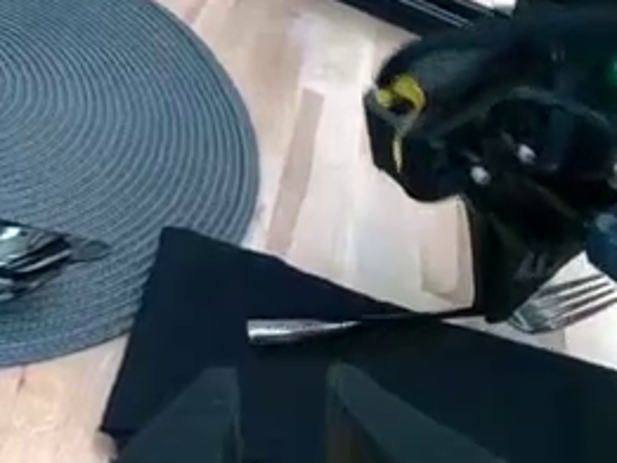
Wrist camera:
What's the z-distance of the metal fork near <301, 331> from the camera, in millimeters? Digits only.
342
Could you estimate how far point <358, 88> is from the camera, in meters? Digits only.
0.559
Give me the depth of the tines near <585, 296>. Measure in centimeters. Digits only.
47.4
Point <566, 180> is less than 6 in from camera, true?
No
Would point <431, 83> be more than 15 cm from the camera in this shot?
Yes
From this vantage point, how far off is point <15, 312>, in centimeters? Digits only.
29.6
